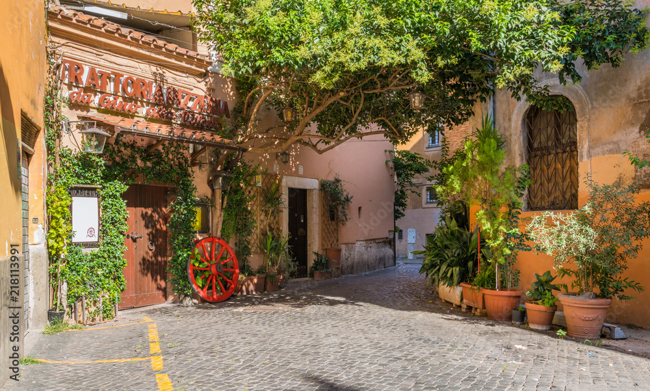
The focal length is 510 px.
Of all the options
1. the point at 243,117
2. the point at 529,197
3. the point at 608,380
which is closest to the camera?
the point at 608,380

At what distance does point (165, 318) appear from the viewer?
25.4 ft

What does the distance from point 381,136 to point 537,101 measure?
8.75 meters

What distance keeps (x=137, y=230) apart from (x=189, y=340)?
3.04m

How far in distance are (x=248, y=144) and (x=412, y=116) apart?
3.47 metres

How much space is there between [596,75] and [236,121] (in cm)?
646

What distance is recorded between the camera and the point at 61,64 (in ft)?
24.6

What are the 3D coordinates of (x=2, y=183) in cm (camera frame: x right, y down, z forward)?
(-292, -11, 457)

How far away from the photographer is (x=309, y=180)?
42.1ft

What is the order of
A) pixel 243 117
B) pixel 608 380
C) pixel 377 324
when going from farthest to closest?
pixel 243 117 → pixel 377 324 → pixel 608 380

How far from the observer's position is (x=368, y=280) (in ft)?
42.6

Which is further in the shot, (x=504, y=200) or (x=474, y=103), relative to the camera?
(x=474, y=103)

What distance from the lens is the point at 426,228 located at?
2334 cm

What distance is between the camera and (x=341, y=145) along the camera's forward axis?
14234 millimetres

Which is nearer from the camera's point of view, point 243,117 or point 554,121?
point 554,121

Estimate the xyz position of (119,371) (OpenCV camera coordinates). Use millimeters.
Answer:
(-2006, 1717, 4926)

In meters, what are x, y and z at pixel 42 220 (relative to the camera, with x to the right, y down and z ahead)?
(-3.85, 0.34, 6.89)

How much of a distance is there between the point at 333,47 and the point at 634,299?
18.3 ft

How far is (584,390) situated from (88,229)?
6743mm

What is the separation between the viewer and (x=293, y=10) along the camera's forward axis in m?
7.61

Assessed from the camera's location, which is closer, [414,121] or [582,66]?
[582,66]

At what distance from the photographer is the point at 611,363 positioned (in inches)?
206

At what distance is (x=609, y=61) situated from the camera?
7.31m
